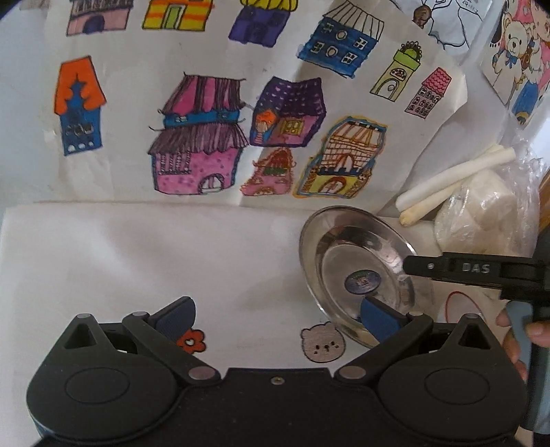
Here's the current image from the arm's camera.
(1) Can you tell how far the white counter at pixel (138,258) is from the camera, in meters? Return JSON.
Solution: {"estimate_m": 0.173}
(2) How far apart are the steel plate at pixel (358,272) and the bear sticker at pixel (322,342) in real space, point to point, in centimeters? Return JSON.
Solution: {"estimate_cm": 8.7}
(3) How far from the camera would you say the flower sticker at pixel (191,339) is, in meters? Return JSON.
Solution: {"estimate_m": 0.154}
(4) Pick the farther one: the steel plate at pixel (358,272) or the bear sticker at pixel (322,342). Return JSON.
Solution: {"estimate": "steel plate"}
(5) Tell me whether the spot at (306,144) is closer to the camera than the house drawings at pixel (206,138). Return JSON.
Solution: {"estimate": false}
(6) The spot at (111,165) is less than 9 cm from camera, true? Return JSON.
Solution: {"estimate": false}
